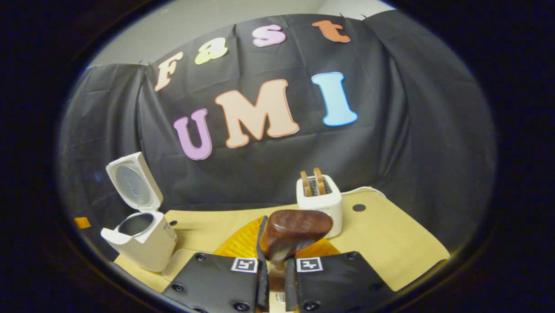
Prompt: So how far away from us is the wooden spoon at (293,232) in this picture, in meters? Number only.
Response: 0.05

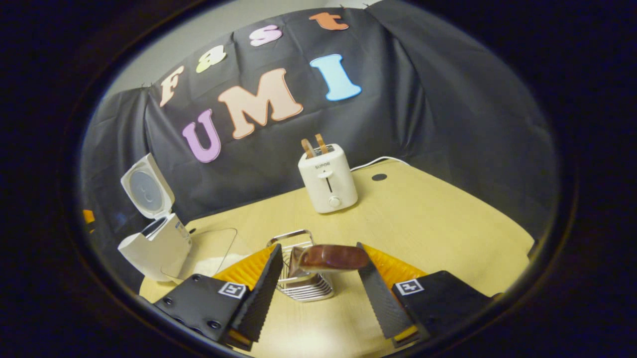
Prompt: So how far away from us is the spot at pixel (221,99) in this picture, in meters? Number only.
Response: 0.59

